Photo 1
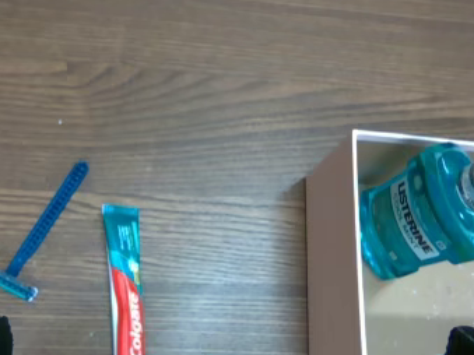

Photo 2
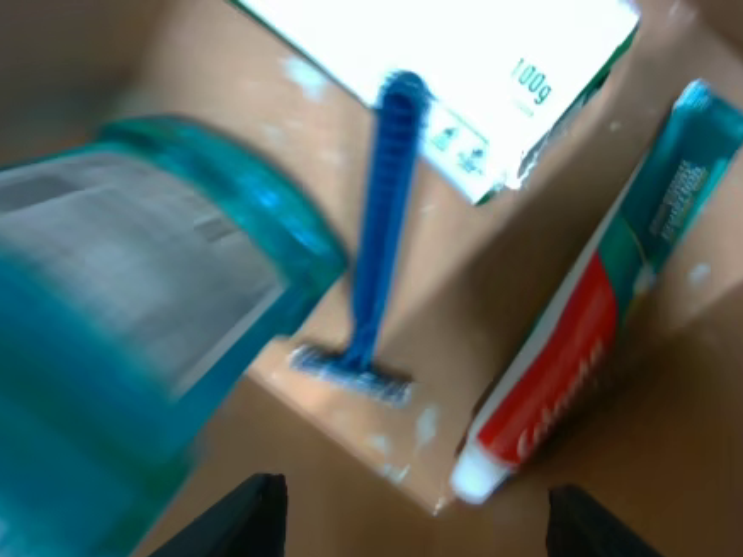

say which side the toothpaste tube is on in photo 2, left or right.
Right.
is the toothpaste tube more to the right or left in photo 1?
Left.
